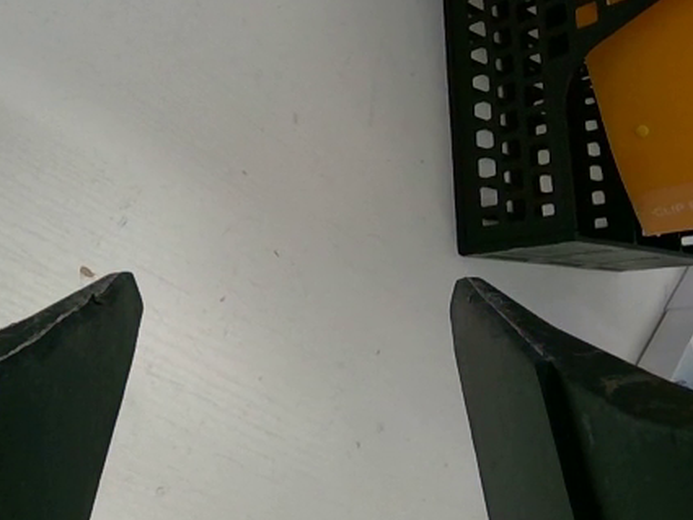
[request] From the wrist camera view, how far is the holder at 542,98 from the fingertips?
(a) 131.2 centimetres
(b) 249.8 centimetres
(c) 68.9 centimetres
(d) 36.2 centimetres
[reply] d
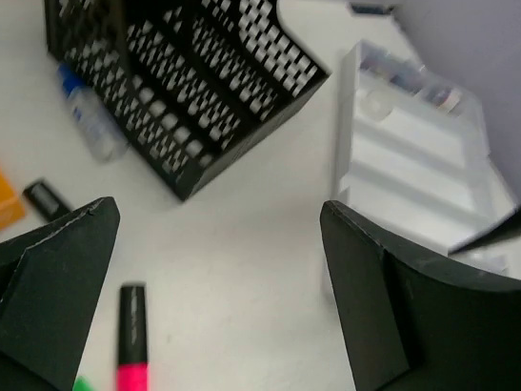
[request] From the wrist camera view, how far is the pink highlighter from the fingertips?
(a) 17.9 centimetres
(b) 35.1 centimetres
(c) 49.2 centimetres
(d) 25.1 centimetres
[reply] d
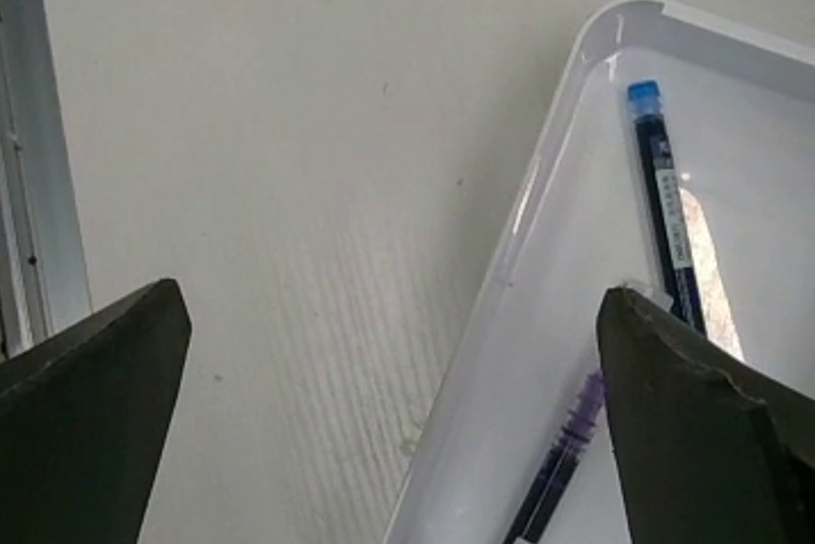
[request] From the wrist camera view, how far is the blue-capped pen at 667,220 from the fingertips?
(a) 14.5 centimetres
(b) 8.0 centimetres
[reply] a
